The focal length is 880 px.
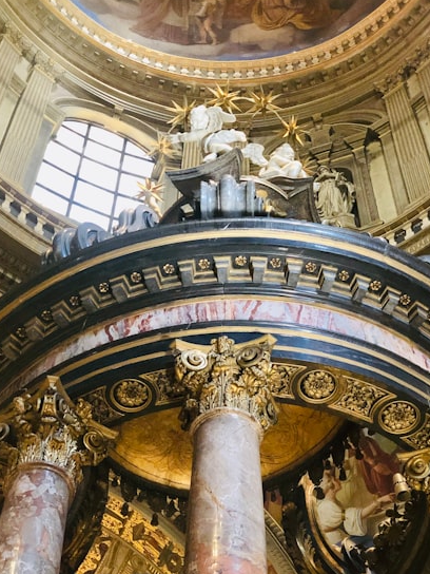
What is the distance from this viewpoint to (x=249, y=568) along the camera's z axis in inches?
212

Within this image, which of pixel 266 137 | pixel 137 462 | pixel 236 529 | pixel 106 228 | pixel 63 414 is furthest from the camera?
pixel 266 137

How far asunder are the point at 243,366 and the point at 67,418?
4.48ft

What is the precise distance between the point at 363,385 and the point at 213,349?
4.03 ft

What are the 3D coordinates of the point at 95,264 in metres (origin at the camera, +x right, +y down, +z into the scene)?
(-0.97, -0.18, 7.15)

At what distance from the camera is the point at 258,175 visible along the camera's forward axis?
28.6 feet

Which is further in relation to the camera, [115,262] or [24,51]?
[24,51]

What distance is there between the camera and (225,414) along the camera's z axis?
624 centimetres

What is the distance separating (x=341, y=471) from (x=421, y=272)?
7.37 ft

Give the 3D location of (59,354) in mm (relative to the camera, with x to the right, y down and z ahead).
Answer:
(-1251, 538, 7157)

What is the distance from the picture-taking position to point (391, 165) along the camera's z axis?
1521 cm

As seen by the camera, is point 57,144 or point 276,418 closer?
point 276,418

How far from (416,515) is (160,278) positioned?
3.01 meters

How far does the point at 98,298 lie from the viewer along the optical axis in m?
7.21

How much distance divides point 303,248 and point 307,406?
127cm

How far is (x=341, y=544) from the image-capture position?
888 cm

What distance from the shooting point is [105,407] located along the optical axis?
279 inches

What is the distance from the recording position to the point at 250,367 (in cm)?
650

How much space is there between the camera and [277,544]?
431 inches

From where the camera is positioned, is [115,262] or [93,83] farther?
[93,83]

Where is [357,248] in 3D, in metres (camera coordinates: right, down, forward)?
(1.15, -0.31, 7.10)

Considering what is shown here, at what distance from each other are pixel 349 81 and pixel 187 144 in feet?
12.0

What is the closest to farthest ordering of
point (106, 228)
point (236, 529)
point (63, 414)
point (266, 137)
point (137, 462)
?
point (236, 529) → point (63, 414) → point (137, 462) → point (106, 228) → point (266, 137)
